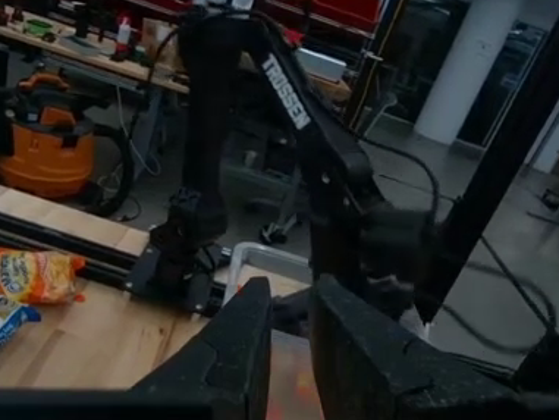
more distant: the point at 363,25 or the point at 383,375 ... the point at 363,25
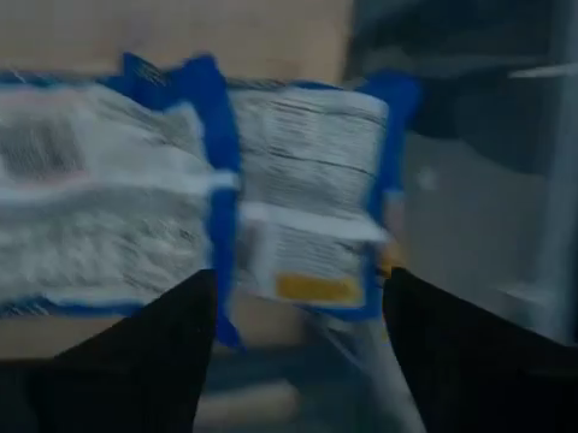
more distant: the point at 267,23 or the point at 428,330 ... the point at 267,23
